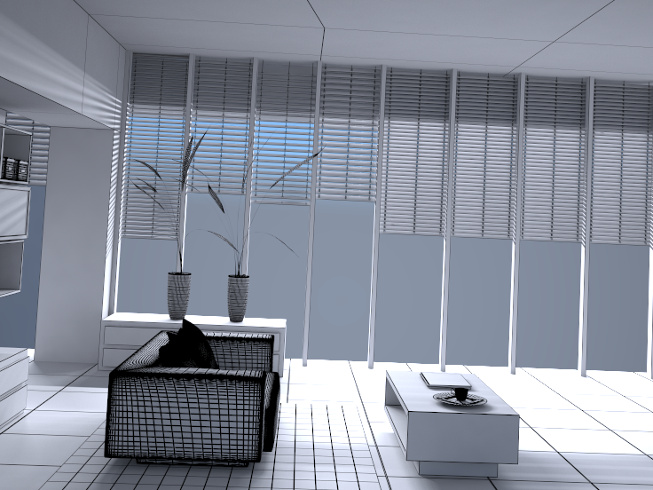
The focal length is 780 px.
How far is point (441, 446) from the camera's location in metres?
4.61

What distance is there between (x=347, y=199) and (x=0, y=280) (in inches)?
132

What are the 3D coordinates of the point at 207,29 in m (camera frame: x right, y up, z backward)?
(-1.04, 1.87, -6.68)

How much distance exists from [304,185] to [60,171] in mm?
2365

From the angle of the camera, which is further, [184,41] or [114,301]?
[114,301]

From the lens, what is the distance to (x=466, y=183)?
8018mm

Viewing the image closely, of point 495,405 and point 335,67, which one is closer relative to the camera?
point 495,405

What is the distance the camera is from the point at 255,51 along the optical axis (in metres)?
7.47

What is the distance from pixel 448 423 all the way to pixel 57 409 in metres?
2.92

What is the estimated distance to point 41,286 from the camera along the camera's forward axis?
752cm

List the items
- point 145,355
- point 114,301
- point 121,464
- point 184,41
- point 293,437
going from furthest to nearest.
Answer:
point 114,301 → point 184,41 → point 293,437 → point 145,355 → point 121,464

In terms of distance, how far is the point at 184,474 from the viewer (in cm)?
454

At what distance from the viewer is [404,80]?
7.95m

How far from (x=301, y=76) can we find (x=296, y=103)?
0.37 m

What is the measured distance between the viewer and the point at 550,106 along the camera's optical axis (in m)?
8.02

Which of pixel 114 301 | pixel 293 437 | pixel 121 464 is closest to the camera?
pixel 121 464

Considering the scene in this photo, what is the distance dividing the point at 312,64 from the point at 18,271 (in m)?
3.55

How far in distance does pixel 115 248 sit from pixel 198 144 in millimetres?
1382

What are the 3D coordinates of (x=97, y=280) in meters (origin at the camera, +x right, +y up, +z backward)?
(-2.18, -0.32, -7.53)

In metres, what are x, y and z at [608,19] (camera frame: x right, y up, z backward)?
(2.11, 1.68, -5.68)

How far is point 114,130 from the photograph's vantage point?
24.7 ft

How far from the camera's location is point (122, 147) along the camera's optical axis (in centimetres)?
776
